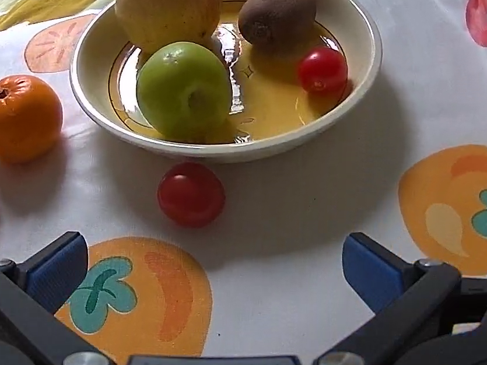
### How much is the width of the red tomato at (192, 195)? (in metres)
0.033m.

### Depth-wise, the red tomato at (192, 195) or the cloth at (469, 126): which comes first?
The red tomato.

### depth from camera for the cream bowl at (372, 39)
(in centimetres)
25.2cm.

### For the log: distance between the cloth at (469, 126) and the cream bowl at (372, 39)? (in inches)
3.3in.

